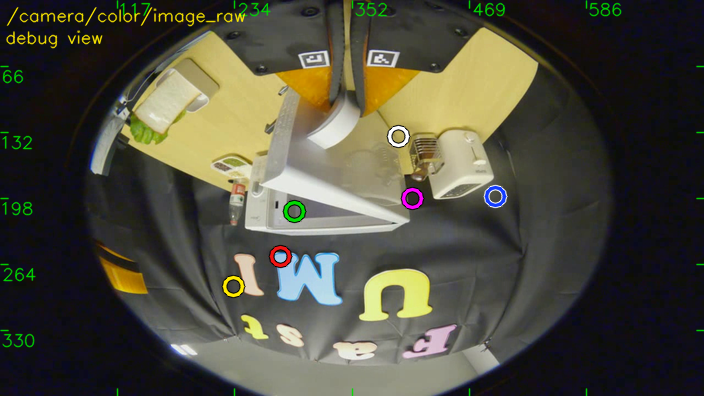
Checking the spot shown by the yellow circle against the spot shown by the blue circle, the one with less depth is the spot shown by the blue circle.
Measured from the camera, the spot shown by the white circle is four hundred eighty-four millimetres away.
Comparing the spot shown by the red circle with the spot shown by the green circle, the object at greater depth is the spot shown by the red circle.
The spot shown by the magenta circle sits seven hundred thirty-nine millimetres from the camera.
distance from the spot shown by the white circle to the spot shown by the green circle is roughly three hundred ninety-seven millimetres
